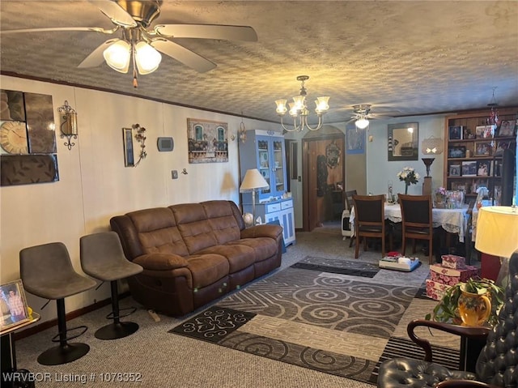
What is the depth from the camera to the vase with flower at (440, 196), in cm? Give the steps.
Opposite edges: (440, 187), (440, 208)
Physical size across the line of sight: about 31.3 cm
Apparent size = 208 - 187 = 21 px
Focal length: about 360 px
Distance = focal length * physical size / apparent size = 360 * 31.3 / 21 = 536.6 cm
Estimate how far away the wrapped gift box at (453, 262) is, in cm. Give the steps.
Opposite edges: (441, 260), (466, 264)
Physical size across the line of sight: about 25.4 cm
Apparent size = sqrt((466 - 441)^2 + (264 - 260)^2) = 25 px
Distance = focal length * physical size / apparent size = 360 * 25.4 / 25 = 365.8 cm
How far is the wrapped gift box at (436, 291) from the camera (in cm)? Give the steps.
Opposite edges: (426, 279), (450, 287)
Physical size across the line of sight: about 25.8 cm
Apparent size = sqrt((450 - 426)^2 + (287 - 279)^2) = 25 px
Distance = focal length * physical size / apparent size = 360 * 25.8 / 25 = 371.5 cm
